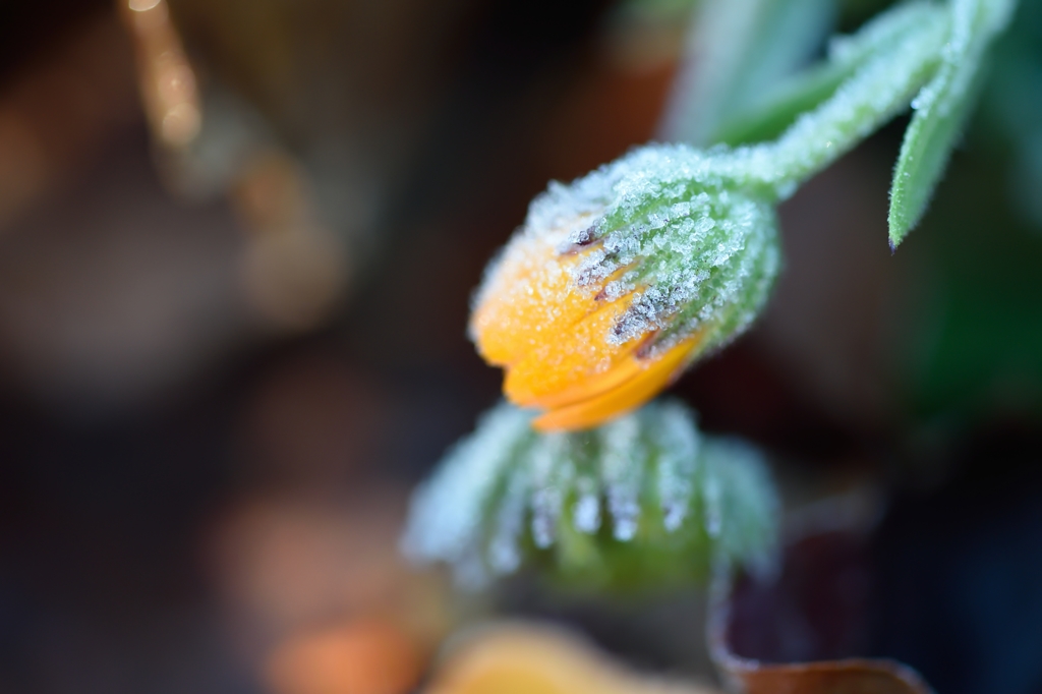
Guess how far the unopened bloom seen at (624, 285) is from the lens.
about 8.2 centimetres
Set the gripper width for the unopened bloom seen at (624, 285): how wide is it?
about 1.2 centimetres
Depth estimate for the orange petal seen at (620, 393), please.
about 8.5 centimetres
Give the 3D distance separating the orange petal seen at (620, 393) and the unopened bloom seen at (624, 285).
about 0.6 centimetres
